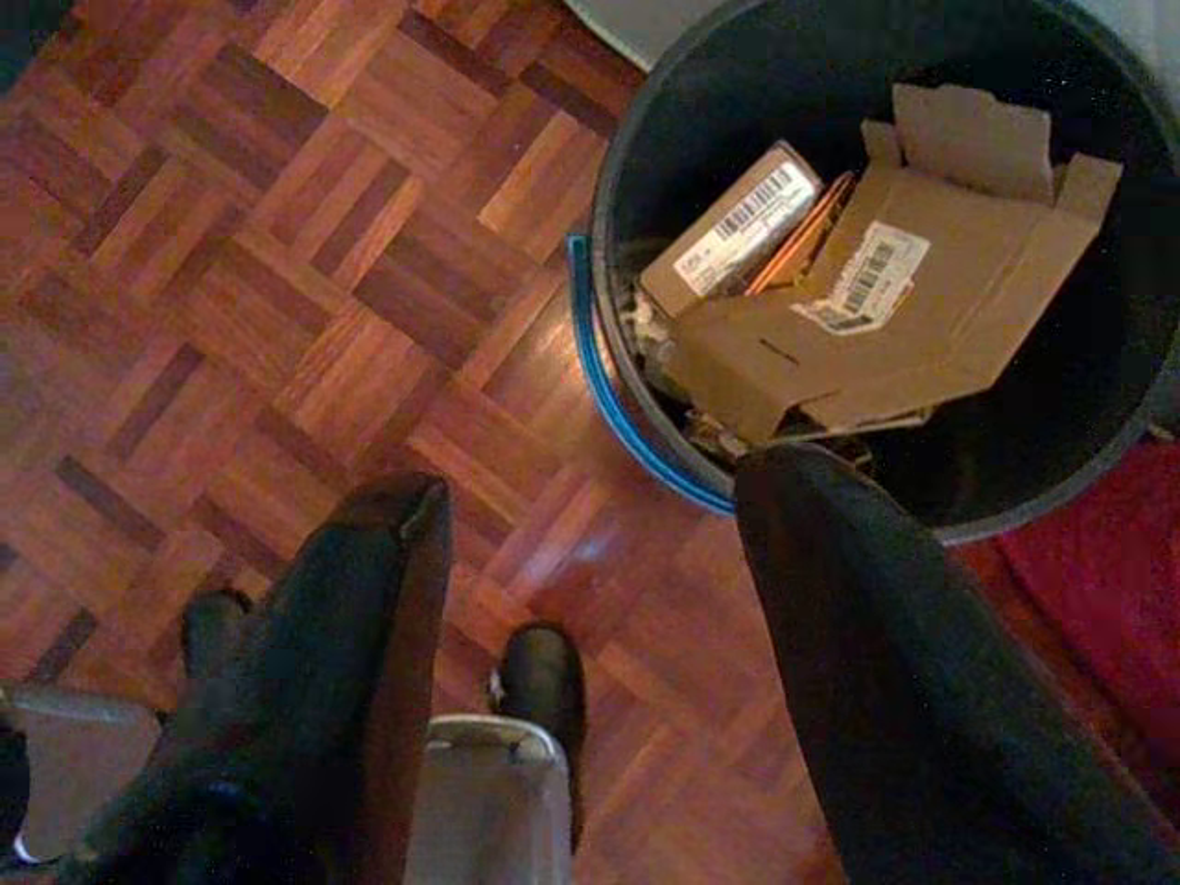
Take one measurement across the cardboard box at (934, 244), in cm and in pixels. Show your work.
Actual size ≈ 22.0 cm
Edges: (750, 442), (1050, 121)
Size in pixels = √((1050 − 750)² + (442 − 121)²) = 439 px
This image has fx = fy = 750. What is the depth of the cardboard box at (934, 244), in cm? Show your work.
Depth = focal length × actual size / size in pixels = 750 × 22.0 / 439 = 37.6 cm
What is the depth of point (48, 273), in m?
0.703
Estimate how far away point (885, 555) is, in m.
0.068
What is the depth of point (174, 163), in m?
0.693
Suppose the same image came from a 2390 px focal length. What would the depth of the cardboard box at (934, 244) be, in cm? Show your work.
Depth = focal length × actual size / size in pixels = 2390 × 22.0 / 439 = 119.8 cm
